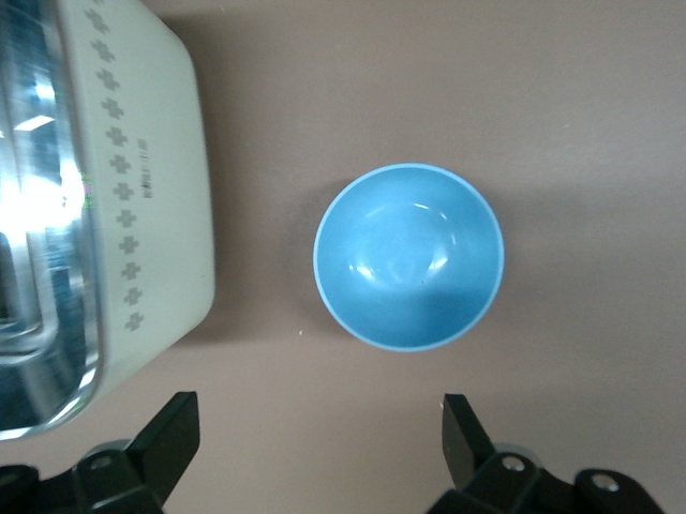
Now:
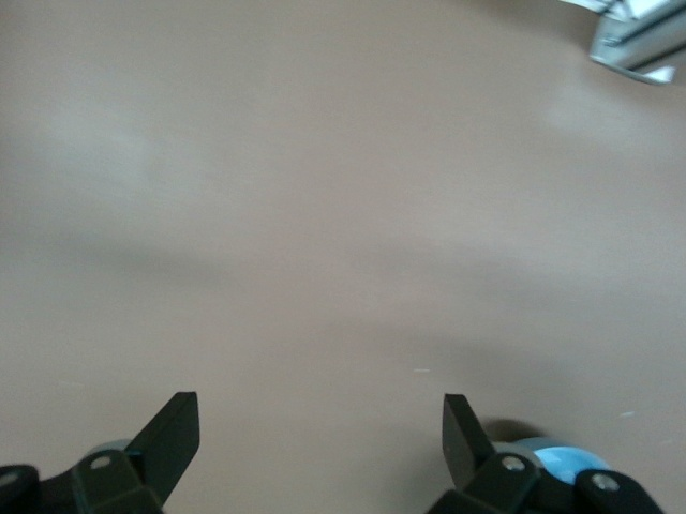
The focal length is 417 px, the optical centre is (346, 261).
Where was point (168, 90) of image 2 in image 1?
[464, 57]
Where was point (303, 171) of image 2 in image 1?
[633, 90]
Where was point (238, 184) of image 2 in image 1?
[565, 131]
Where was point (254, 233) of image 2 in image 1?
[596, 178]
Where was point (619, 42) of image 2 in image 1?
out of view
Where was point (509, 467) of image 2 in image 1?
on the gripper
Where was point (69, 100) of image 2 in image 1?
[368, 106]
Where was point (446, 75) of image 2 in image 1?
out of view
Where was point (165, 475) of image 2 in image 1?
on the gripper
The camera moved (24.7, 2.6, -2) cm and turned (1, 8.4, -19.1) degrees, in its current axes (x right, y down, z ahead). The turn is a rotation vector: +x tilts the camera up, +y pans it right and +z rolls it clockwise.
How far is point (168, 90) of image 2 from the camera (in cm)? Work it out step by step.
In image 1: (464, 57)
Lens distortion: small
Without the rotation = (464, 57) rotated by (-1, -8.4, 19.1) degrees = (456, 111)
Parallax in x = 456 - 168 = 288 px
Pixels from centre = 456 - 346 = 110 px
Depth = (focal length * move right - pixels from centre * move ahead) / parallax = (417 * 24.7 - 110 * (-2)) / 288 = (10299.9 - (-220)) / 288 = 10519.9 / 288 = 36.5 cm
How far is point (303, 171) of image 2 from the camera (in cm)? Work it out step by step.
In image 1: (633, 90)
Lens distortion: small
Without the rotation = (633, 90) rotated by (-1, -8.4, 19.1) degrees = (584, 197)
Parallax in x = 584 - 303 = 281 px
Pixels from centre = 584 - 346 = 238 px
Depth = (focal length * move right - pixels from centre * move ahead) / parallax = (417 * 24.7 - 238 * (-2)) / 281 = (10299.9 - (-476)) / 281 = 10775.9 / 281 = 38.3 cm
